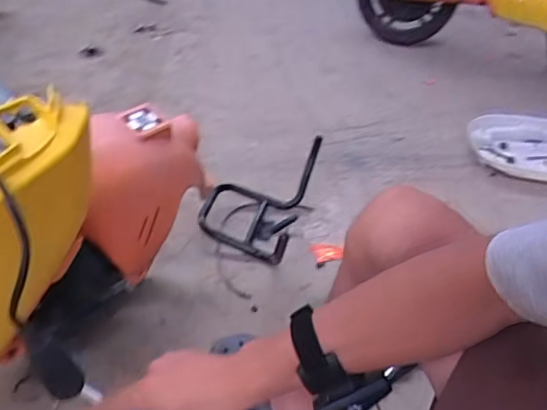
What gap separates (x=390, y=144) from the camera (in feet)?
4.830

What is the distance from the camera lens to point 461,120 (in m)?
1.604

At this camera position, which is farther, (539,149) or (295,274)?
(539,149)

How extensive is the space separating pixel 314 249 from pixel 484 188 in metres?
0.483

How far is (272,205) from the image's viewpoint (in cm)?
122.2

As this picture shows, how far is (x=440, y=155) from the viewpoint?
4.767 ft

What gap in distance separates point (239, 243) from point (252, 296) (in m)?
0.139

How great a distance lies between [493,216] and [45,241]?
99.2 cm

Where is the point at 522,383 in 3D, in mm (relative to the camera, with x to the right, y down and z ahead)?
(198, 142, 426)

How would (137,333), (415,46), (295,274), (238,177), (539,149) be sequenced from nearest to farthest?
1. (137,333)
2. (295,274)
3. (238,177)
4. (539,149)
5. (415,46)

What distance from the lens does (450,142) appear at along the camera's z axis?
58.94 inches

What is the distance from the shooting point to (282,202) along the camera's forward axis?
123.2 centimetres

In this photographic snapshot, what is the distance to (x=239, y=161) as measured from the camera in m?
1.394

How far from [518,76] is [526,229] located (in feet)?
5.502

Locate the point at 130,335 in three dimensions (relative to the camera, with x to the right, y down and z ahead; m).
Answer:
(-0.247, 0.226, 0.920)

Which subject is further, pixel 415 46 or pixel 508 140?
pixel 415 46

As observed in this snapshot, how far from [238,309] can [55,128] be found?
63.4 cm

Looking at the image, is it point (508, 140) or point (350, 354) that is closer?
point (350, 354)

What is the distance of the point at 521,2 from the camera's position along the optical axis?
5.389 feet

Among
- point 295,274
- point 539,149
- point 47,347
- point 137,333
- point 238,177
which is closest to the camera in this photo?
point 47,347

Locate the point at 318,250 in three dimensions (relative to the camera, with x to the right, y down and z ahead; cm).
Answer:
(9.4, 9.5, 112.3)

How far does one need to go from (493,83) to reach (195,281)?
1296mm

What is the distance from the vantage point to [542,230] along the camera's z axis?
1.191 feet
